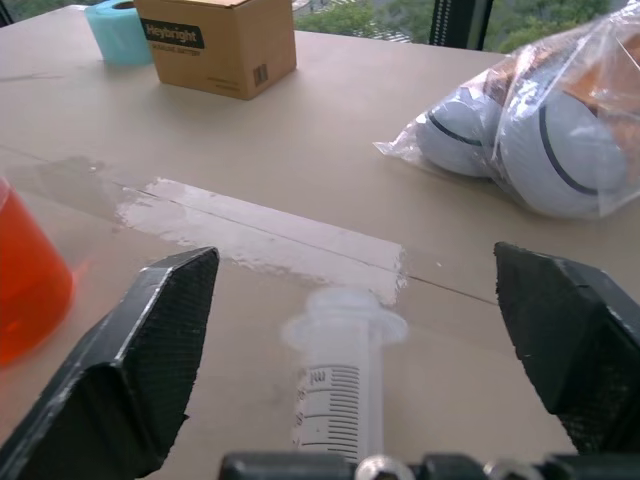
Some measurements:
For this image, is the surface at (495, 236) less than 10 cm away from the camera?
no

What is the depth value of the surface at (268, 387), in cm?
It's about 17.3 cm away.

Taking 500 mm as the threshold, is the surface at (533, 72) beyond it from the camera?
no

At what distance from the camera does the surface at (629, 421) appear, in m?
The depth is 0.060 m.

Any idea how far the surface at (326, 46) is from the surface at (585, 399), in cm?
About 51.5 cm, straight-line.

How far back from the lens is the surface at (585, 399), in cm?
It's about 6.7 cm away.

